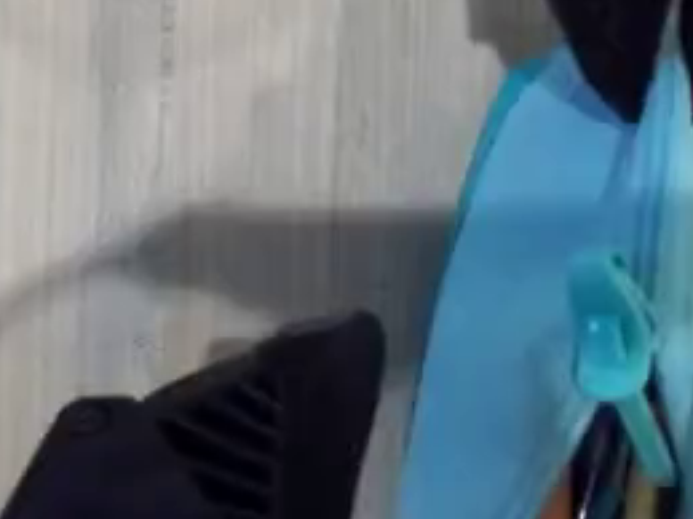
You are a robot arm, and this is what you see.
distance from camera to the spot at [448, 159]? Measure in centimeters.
29.6 centimeters
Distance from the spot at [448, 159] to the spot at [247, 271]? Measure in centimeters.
6.8 centimeters
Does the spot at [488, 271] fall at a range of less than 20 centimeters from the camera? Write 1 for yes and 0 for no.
0
